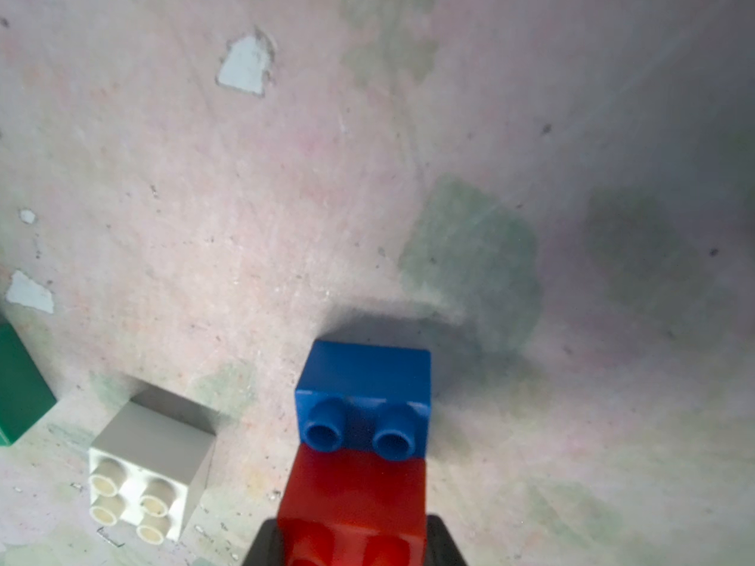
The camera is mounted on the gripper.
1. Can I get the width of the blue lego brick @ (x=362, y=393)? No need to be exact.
~0.03 meters
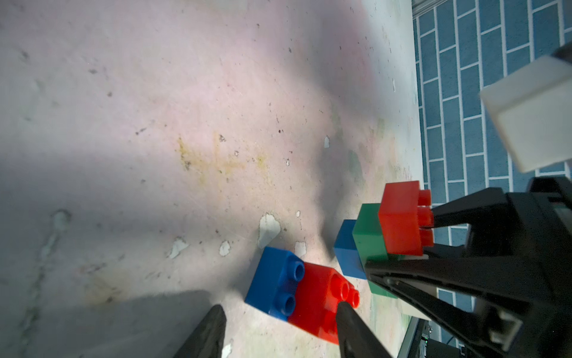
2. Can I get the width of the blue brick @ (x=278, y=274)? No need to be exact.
~0.02 meters
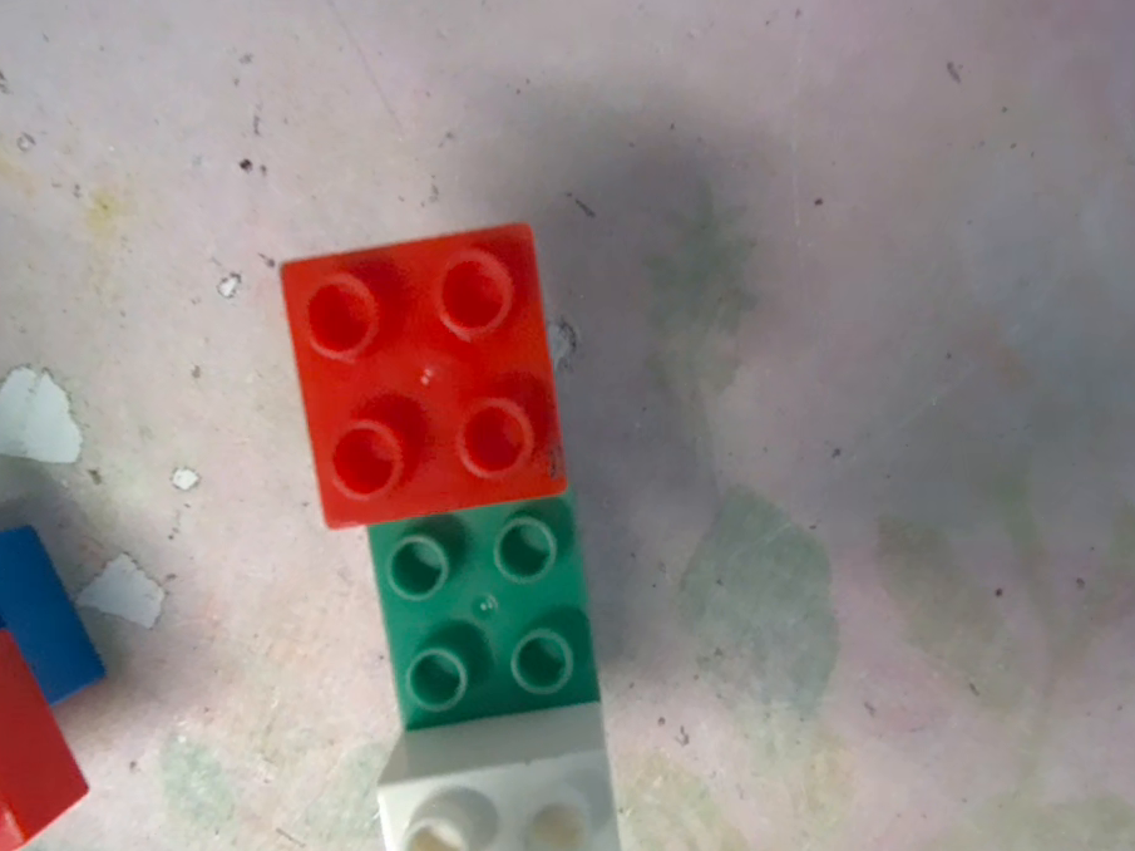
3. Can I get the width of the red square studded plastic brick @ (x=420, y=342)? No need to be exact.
~0.03 meters
